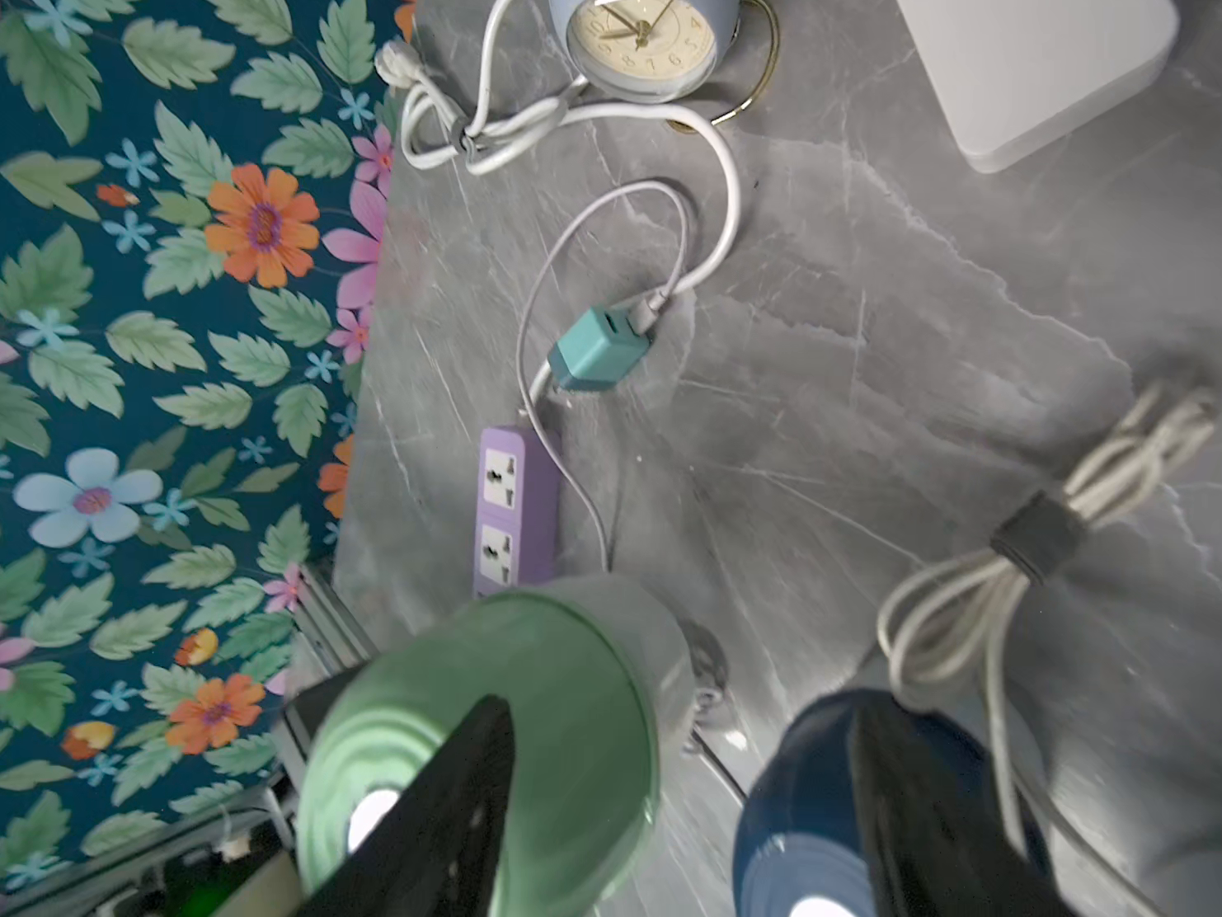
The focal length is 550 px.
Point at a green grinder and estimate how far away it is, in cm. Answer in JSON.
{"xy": [561, 698], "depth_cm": 15.5}
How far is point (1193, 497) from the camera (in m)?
0.187
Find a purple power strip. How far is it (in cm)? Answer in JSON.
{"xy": [516, 510], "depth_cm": 36.3}
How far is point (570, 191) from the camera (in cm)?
37.4
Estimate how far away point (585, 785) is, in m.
0.148
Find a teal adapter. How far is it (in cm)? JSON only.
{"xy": [599, 351], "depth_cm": 30.6}
